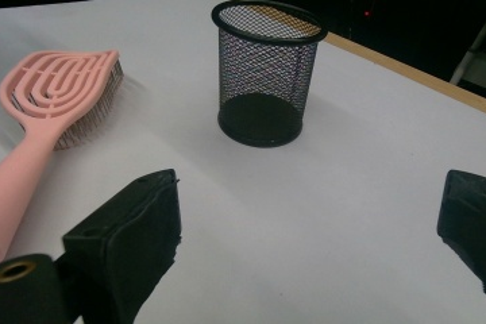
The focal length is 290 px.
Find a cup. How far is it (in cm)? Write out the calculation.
Location: (267, 74)
Edges: (219, 74), (311, 74)
Size in the image = 311 − 219 = 92 px
Physical size ≈ 7.5 cm
Depth = focal length × physical size / size in the image = 290 × 7.5 / 92 = 23.6 cm
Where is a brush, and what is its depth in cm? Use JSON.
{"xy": [54, 101], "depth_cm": 22.4}
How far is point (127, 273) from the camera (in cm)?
6.3
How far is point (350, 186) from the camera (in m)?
0.24
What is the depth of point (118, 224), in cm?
6.2
